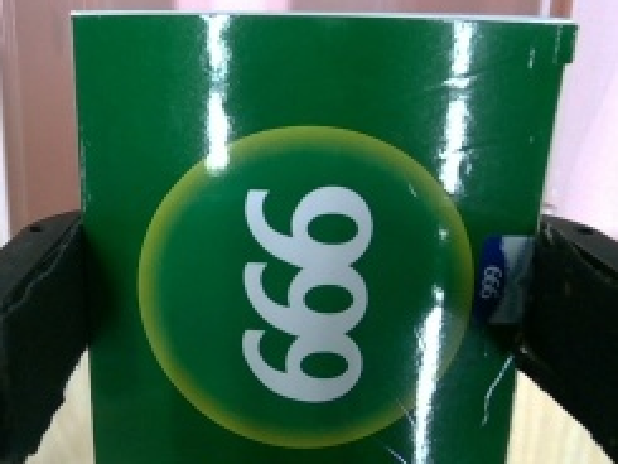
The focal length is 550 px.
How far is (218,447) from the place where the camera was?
3.74 inches

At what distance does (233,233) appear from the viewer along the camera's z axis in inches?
3.34

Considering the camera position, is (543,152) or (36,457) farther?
(36,457)

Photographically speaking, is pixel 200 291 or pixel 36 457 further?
pixel 36 457

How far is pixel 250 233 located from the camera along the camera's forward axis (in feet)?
0.28

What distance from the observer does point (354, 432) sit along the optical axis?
94 mm

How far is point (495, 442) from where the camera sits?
0.10 metres

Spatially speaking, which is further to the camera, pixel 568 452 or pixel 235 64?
pixel 568 452

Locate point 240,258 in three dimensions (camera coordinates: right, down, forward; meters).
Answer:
(-0.011, 0.004, 0.086)

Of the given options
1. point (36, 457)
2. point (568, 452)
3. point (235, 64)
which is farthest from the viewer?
point (568, 452)

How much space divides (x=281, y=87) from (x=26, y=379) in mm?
53

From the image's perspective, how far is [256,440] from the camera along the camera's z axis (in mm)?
94

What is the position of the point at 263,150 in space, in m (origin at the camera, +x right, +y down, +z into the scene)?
(-0.007, -0.012, 0.082)

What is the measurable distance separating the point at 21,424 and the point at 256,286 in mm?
38

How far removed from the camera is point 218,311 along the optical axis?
0.09 meters

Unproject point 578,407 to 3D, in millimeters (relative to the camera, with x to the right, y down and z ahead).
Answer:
(39, 25, 84)

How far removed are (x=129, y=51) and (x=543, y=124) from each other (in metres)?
0.06

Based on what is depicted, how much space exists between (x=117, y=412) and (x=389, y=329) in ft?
0.16

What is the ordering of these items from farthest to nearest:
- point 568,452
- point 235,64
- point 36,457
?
point 568,452, point 36,457, point 235,64

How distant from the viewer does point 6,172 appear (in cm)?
14.5

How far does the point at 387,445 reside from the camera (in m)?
0.10

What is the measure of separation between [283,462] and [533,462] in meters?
0.32

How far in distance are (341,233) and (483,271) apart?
2.3cm
